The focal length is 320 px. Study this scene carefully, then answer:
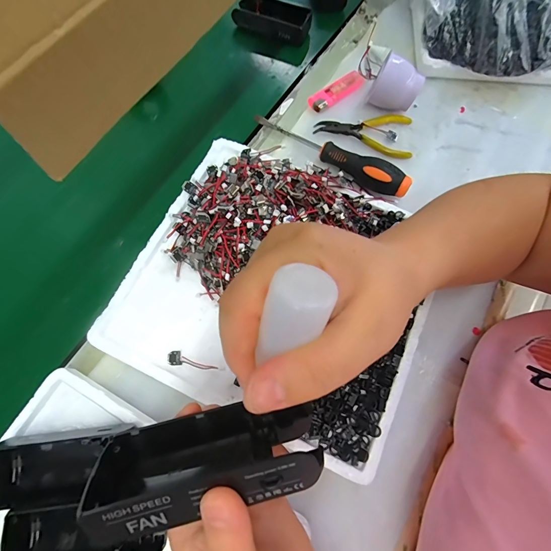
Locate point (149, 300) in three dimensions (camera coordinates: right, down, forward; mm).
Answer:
(-122, 25, 306)

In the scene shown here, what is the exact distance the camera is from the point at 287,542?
182 mm

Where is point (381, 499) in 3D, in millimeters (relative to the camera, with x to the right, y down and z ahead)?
(90, 192, 271)

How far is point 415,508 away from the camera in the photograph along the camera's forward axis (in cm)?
26.9

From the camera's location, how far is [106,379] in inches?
11.65

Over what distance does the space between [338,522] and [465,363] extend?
0.601ft

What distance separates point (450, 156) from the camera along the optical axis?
0.384 m

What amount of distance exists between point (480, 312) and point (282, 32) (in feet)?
1.419

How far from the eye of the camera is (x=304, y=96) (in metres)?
0.405

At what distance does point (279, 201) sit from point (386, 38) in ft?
1.070

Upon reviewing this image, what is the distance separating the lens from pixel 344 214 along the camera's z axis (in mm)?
326

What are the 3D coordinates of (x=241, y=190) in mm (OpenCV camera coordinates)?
(-32, -80, 295)

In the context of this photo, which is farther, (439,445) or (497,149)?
(497,149)

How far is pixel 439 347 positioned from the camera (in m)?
0.311

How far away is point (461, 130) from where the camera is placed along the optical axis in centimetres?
39.4

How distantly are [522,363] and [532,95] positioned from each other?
394 mm

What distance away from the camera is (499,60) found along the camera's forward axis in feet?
1.247

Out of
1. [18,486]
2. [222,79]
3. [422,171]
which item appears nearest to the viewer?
[18,486]

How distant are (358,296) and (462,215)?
14.3cm

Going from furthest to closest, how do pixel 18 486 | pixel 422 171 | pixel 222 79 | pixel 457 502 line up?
pixel 222 79 > pixel 422 171 > pixel 18 486 > pixel 457 502

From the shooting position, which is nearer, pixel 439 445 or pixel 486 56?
pixel 439 445

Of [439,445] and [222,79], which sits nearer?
[439,445]

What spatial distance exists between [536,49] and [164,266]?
49.2 centimetres
